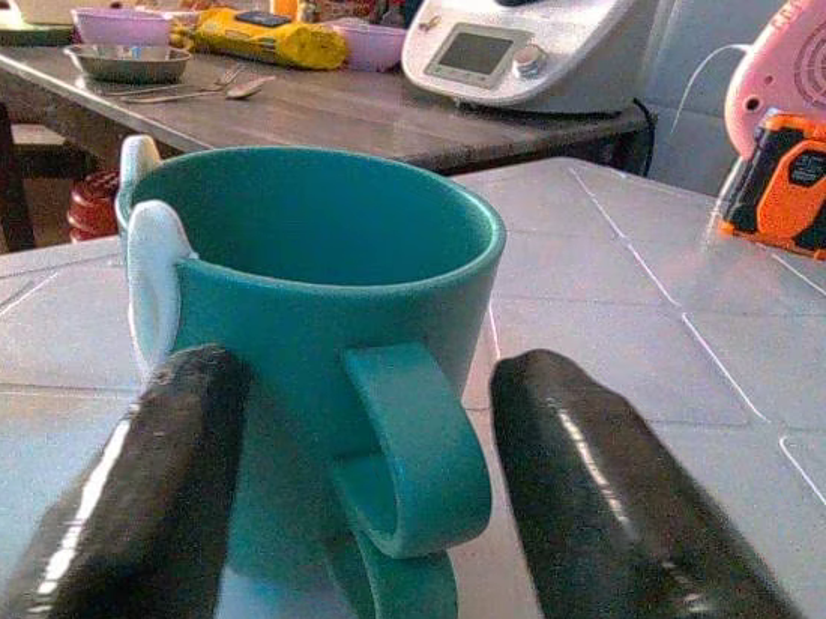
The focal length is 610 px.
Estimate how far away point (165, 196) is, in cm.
13.8
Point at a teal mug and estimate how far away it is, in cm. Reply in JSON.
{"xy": [340, 269], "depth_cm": 17.2}
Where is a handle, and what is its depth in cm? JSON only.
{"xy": [416, 495], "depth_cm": 7.8}
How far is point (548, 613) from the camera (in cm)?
7.9
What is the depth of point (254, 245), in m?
0.17
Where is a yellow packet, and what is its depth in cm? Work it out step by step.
Location: (310, 45)
Edges: (197, 26), (348, 52)
Span in the image = sqrt((348 - 197)^2 + (52 - 26)^2) = 153 px
Real span: about 25.6 cm
Distance from the camera = focal length * real span / span in the image = 610 * 25.6 / 153 = 102.1 cm
